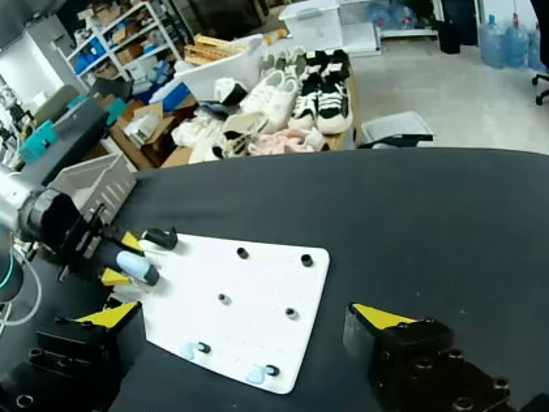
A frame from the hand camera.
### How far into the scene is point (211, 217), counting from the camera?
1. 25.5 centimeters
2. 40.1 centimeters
2

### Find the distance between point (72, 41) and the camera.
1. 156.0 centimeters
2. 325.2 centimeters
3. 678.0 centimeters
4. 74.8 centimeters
2

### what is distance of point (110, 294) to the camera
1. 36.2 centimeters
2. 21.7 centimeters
1

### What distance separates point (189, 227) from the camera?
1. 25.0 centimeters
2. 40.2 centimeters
2

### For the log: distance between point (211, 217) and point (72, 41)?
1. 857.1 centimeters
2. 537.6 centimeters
2

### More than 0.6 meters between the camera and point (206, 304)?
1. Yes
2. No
2

